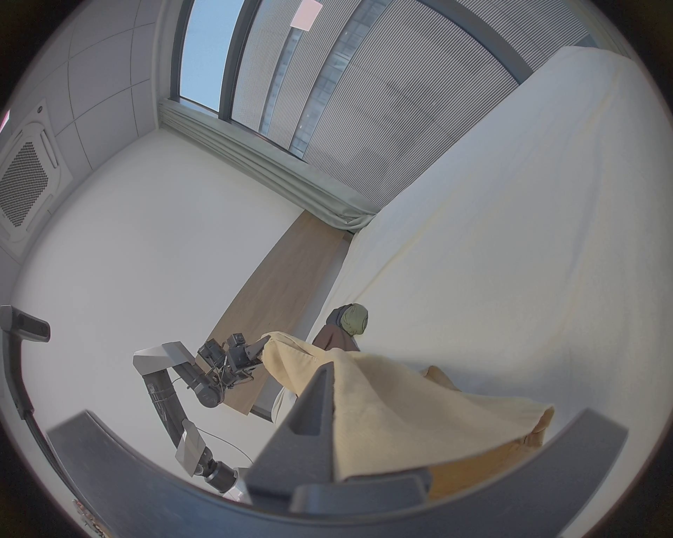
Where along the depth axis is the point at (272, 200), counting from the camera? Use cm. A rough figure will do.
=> about 139 cm
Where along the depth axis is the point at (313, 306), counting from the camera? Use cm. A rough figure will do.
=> about 115 cm
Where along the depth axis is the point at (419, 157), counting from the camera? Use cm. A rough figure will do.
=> about 98 cm
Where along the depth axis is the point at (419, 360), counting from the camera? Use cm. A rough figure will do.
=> about 31 cm
